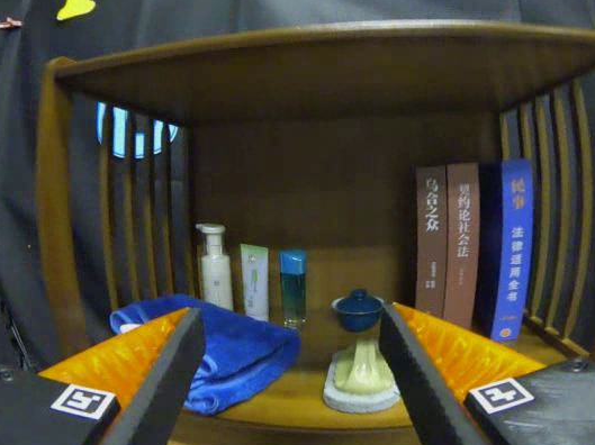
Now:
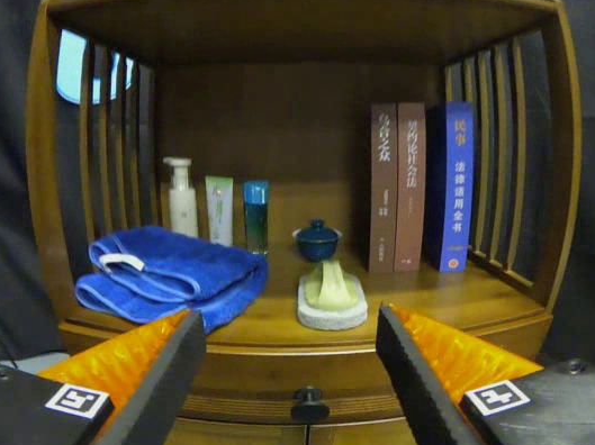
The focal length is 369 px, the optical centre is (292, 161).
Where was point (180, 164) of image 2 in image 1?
[213, 231]
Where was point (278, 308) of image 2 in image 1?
[305, 385]
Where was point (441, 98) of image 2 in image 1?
[496, 151]
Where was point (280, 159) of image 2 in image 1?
[321, 227]
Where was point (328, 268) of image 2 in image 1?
[362, 349]
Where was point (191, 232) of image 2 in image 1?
[224, 301]
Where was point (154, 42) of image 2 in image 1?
[183, 100]
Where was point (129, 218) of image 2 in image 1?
[160, 285]
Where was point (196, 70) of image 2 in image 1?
[232, 127]
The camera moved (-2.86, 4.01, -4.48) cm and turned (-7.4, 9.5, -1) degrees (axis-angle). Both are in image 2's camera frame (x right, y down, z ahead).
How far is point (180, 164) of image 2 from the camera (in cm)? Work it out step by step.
Same point in image 1: (213, 231)
Lens distortion: too large to triangulate
Depth by eye ≈ 52.9 cm
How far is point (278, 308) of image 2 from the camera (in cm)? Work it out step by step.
Same point in image 1: (305, 385)
Lens distortion: too large to triangulate
Depth by eye ≈ 38.6 cm
